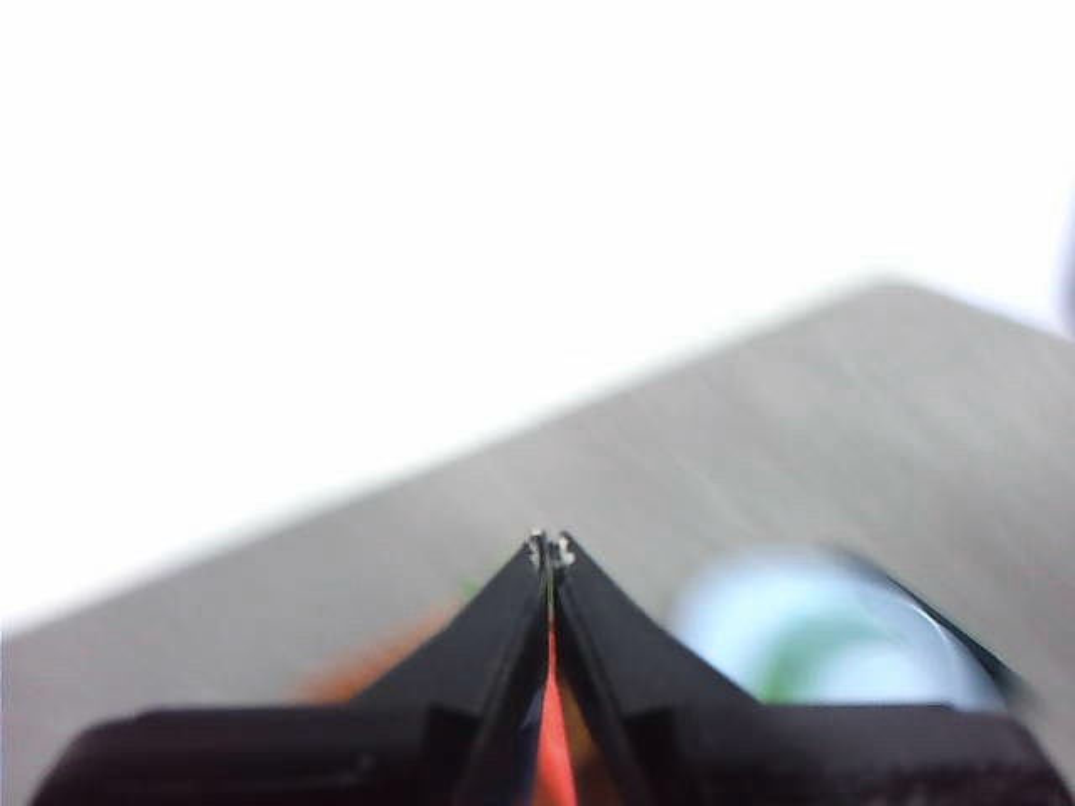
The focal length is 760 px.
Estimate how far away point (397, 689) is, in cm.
8.1
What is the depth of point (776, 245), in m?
1.014
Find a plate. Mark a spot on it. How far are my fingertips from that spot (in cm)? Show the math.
Where the fingertips would meet: pixel (556, 587), depth ≈ 12.3 cm
Plate: pixel (807, 630), depth ≈ 61.0 cm
Forward = object depth - fingertip depth = 61.0 - 12.3 = 48.7 cm
Right of the fingertips ≈ 20.3 cm
Down from the fingertips ≈ 15.1 cm
Total distance = √(forward² + right² + down²) = √(48.7² + 20.3² + 15.1²) = 54.9 cm
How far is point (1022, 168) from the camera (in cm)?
110.2
